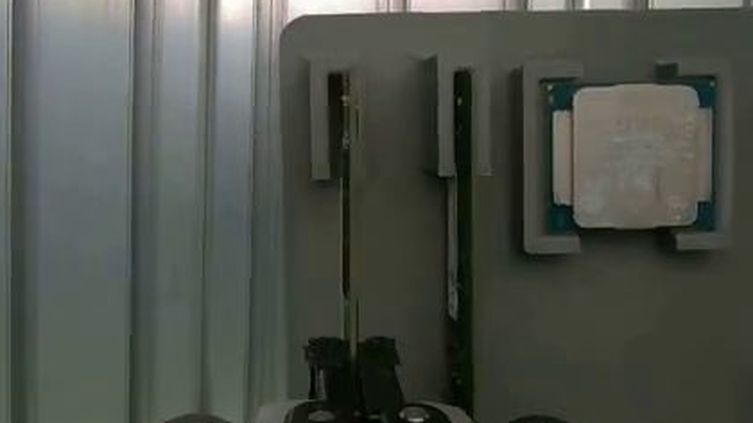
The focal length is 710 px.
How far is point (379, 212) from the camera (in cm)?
22.1
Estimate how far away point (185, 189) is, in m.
0.229
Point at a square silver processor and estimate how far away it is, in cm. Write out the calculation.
Position in the image: (633, 142)
Edge pixels: (553, 156), (710, 156)
Apparent size = 710 - 553 = 157 px
Actual size ≈ 4.8 cm
Distance = focal length × actual size / apparent size = 710 × 4.8 / 157 = 21.7 cm
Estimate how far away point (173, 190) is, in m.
0.229
